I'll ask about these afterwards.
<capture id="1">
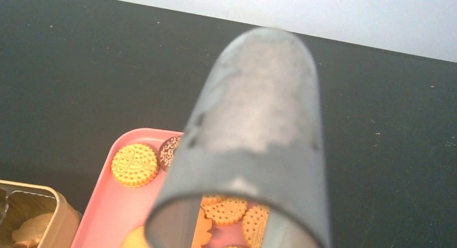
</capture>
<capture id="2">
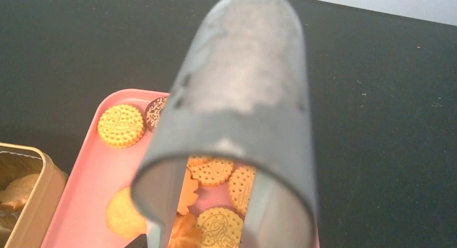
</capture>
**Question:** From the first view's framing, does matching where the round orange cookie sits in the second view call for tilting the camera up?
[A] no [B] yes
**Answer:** A

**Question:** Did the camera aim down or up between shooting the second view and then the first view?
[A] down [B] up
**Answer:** B

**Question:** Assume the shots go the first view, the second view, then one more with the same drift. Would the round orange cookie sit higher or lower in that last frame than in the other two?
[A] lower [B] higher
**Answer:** B

